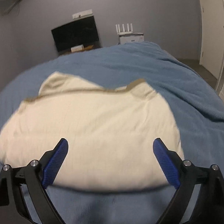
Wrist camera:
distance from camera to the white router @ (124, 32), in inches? 58.3 in.
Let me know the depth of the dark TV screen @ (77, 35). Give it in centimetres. 144.4 cm.
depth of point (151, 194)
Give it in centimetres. 16.8 cm.
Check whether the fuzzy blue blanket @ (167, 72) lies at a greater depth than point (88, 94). Yep.
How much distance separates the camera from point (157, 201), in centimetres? 15.4 cm.
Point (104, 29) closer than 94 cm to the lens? Nope.
